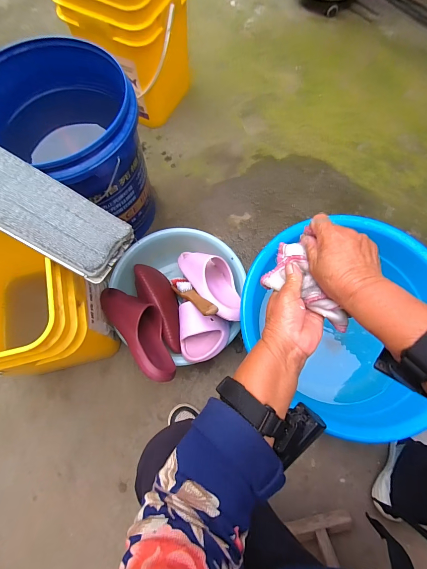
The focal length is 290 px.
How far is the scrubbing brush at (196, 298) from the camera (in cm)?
66.6
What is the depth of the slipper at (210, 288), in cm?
69.2
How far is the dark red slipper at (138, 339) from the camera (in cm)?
63.0
